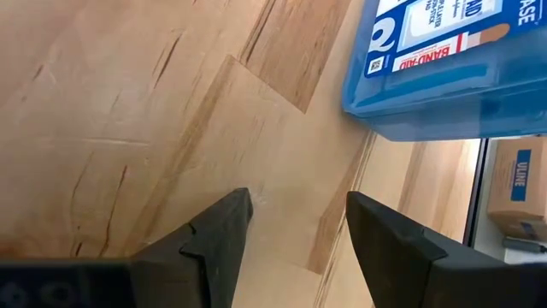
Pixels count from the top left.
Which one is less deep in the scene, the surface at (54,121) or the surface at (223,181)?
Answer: the surface at (54,121)
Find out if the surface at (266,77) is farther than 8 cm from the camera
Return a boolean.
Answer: true
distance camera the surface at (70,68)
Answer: approx. 8.0 cm
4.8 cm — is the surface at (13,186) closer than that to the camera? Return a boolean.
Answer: false
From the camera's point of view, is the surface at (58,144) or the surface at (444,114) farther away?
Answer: the surface at (444,114)
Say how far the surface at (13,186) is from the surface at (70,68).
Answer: approx. 3.6 cm
